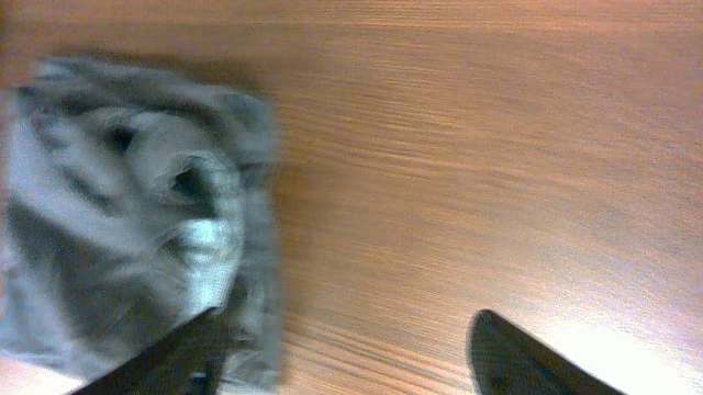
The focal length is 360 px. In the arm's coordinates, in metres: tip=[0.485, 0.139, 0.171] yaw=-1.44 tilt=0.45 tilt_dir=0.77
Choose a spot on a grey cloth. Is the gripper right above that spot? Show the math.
Grey cloth: at (140, 245)
Spot straight below the gripper: (415, 228)
Gap right in the picture ~ -0.195 m
Gap up in the picture ~ -0.015 m
Picture right, in the arm's axes = (cos(yaw), sin(yaw)) = (cos(-1.44), sin(-1.44)) = (0.130, -0.991)
Picture up, in the arm's axes = (-sin(yaw), cos(yaw)) = (0.991, 0.130)
Move = gap right * picture right + gap up * picture up = -0.195 * (0.130, -0.991) + (-0.015) * (0.991, 0.130) = (-0.040, 0.191) m
Goal = tip + move = (0.485, 0.139) + (-0.040, 0.191) = (0.445, 0.330) m
Distance to move = sqrt((-0.040)**2 + 0.191**2) = 0.195 m
Lined up (within 0.02 m)? 0.195 >= 0.02, so no
